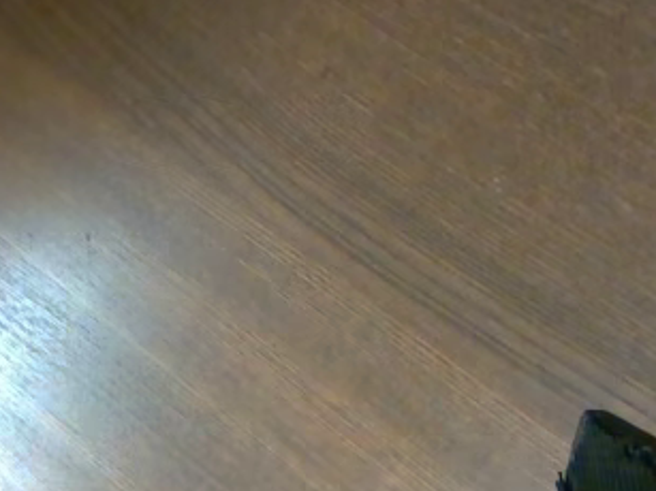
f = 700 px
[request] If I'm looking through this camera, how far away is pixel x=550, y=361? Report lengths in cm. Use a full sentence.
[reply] The estimated depth of pixel x=550, y=361 from the camera is 30.7 cm.
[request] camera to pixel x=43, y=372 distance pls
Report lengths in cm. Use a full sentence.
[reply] In camera coordinates, pixel x=43, y=372 has a depth of 38.2 cm.
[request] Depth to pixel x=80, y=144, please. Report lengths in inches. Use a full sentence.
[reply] Relative to the camera, pixel x=80, y=144 sits at a depth of 13.8 in.
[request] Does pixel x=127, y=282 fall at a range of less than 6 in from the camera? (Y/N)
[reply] N
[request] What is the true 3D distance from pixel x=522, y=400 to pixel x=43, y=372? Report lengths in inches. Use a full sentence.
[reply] From pixel x=522, y=400 to pixel x=43, y=372 it is 10.0 in.
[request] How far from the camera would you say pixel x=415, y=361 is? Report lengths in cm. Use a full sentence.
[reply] Pixel x=415, y=361 appears at a camera distance of 32.3 cm.
